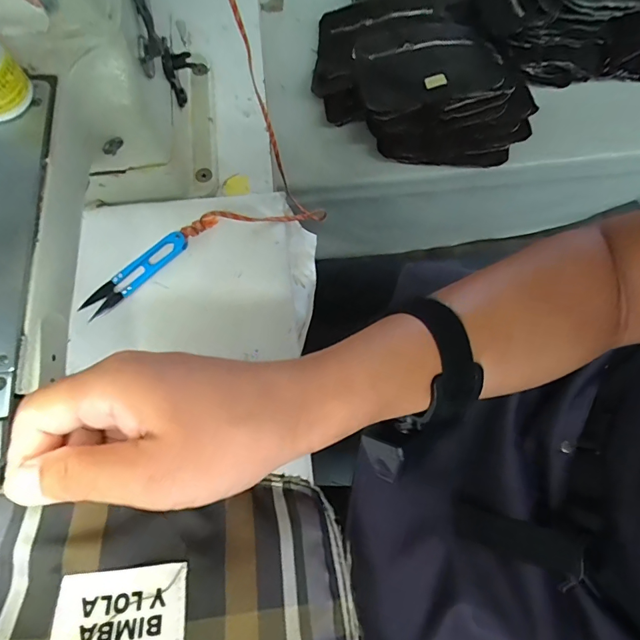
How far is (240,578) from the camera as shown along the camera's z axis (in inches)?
7.35

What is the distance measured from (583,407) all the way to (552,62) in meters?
0.506

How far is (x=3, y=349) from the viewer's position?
0.200m

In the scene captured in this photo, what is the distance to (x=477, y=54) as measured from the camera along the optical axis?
23.32 inches

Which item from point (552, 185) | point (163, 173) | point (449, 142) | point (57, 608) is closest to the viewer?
point (57, 608)

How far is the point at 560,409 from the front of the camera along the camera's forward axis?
1.232 feet

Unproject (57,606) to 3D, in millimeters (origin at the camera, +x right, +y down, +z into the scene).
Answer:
(-107, 116, 168)

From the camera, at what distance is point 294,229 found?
0.403 metres

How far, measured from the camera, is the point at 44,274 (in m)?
0.221

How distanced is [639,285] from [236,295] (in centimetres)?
27.9

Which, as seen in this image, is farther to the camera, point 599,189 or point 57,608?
point 599,189

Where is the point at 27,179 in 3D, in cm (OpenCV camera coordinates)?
(-15.7, -7.5, 22.2)

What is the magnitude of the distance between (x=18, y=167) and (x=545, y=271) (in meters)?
0.316

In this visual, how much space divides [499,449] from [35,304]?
0.377 meters

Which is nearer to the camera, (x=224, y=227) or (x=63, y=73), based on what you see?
(x=63, y=73)

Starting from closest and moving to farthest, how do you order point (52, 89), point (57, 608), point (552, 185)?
point (57, 608)
point (52, 89)
point (552, 185)

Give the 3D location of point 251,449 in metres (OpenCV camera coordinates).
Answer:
(-0.028, 0.053, 0.171)

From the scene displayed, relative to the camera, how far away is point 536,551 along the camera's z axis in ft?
1.148

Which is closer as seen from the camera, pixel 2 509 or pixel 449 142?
pixel 2 509

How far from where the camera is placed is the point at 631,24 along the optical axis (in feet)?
1.964

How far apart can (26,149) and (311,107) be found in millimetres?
499

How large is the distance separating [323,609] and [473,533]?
0.243m

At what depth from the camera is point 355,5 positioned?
621 mm
